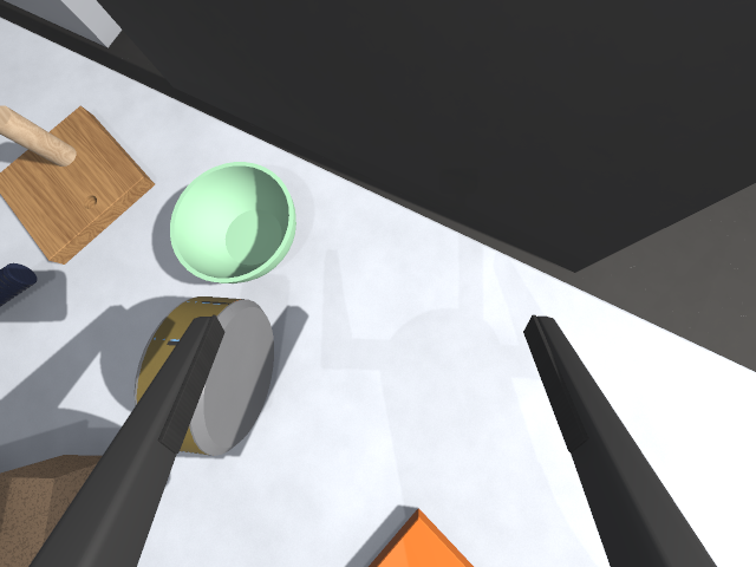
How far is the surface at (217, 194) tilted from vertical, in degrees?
~26 deg.
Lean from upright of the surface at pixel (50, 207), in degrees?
~90 deg.
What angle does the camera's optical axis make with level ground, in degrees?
~77 deg.
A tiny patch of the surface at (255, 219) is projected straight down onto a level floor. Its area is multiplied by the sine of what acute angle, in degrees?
~90 deg.
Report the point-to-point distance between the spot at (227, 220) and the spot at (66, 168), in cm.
~14.6 cm.
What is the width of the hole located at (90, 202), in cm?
~1.1 cm.
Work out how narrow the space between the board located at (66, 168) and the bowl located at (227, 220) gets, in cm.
~6.3 cm.
